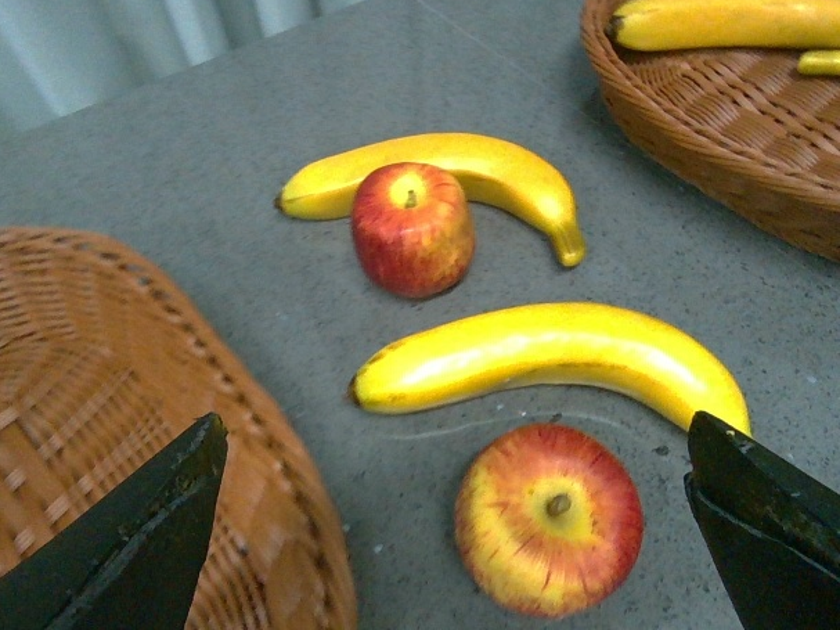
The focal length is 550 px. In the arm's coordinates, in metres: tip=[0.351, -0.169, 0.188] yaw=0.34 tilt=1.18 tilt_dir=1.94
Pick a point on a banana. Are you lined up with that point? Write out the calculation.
Banana: pixel (620, 349)
Spot straight below the gripper: (442, 595)
Offset right in the picture ≈ 0.088 m
Offset up in the picture ≈ 0.097 m
Picture right, in the arm's axes = (cos(yaw), sin(yaw)) = (cos(0.34), sin(0.34)) = (0.943, 0.333)
Picture up, in the arm's axes = (-sin(yaw), cos(yaw)) = (-0.333, 0.943)
Move = offset right × picture right + offset up × picture up = 0.088 × (0.943, 0.333) + 0.097 × (-0.333, 0.943) = (0.051, 0.121) m
Target = tip + move = (0.351, -0.169) + (0.051, 0.121) = (0.402, -0.048) m
Length of the move = √(0.051² + 0.121²) = 0.131 m
Lined up (within 0.02 m)? 0.131 ≥ 0.02, so no
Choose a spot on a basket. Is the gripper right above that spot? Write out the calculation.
Basket: pixel (87, 363)
Spot straight below the gripper: (442, 595)
Offset right in the picture ≈ -0.186 m
Offset up in the picture ≈ 0.109 m
Picture right, in the arm's axes = (cos(yaw), sin(yaw)) = (cos(0.34), sin(0.34)) = (0.943, 0.333)
Picture up, in the arm's axes = (-sin(yaw), cos(yaw)) = (-0.333, 0.943)
Move = offset right × picture right + offset up × picture up = -0.186 × (0.943, 0.333) + 0.109 × (-0.333, 0.943) = (-0.212, 0.041) m
Target = tip + move = (0.351, -0.169) + (-0.212, 0.041) = (0.139, -0.128) m
Length of the move = √((-0.212)² + 0.041²) = 0.216 m
Lined up (within 0.02 m)? 0.216 ≥ 0.02, so no
